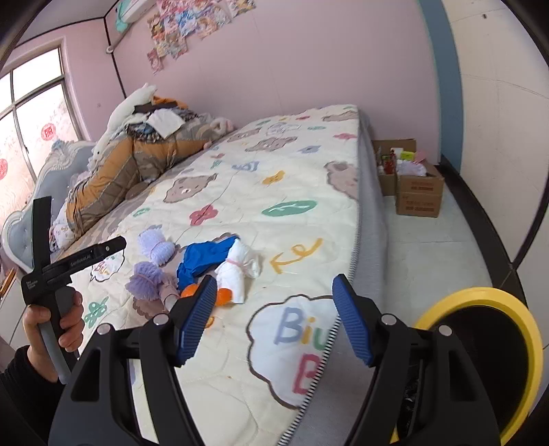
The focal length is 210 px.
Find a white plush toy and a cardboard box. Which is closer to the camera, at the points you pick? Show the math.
White plush toy: at (243, 262), depth ≈ 28.0 cm
Cardboard box: at (418, 194), depth ≈ 97.0 cm
Comparison: 28.0 < 97.0
Answer: white plush toy
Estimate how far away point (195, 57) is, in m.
1.307
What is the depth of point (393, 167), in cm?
119.2
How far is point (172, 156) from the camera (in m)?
1.224
